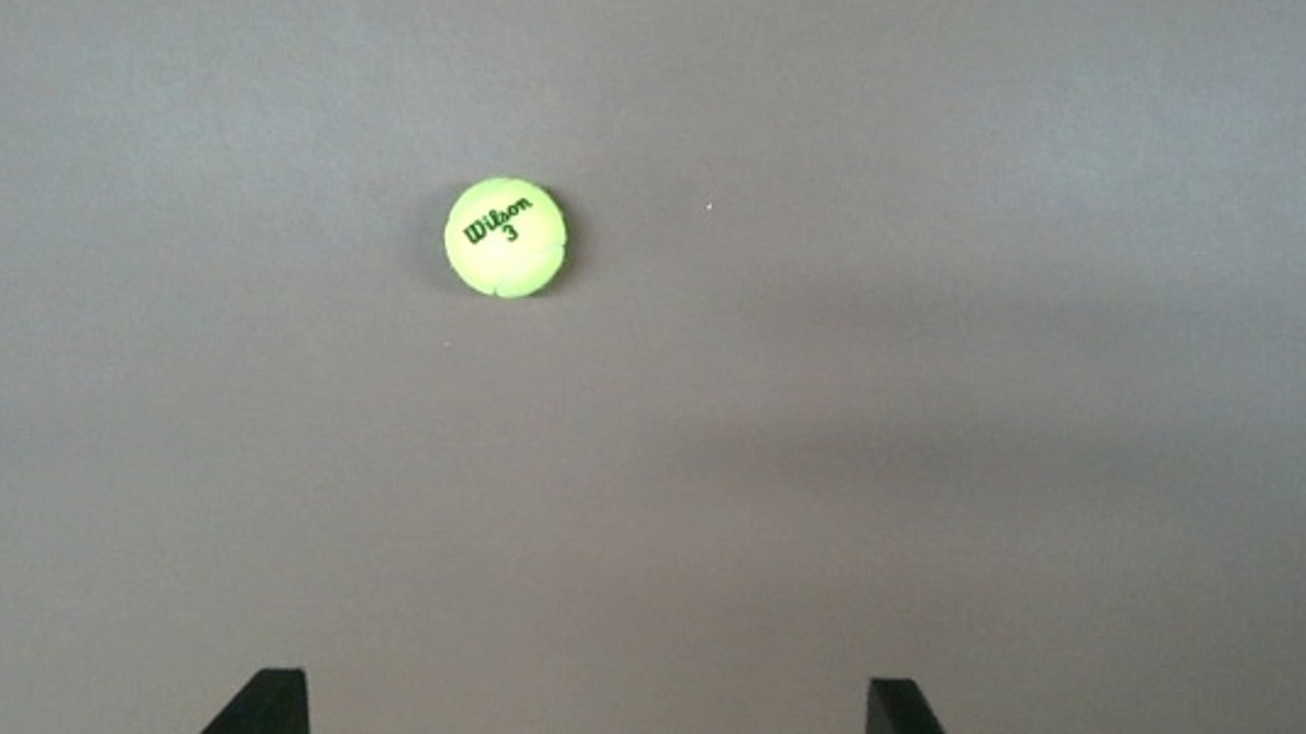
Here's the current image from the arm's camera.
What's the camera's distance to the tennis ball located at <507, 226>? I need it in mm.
524mm.
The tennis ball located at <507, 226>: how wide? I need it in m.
0.067m.
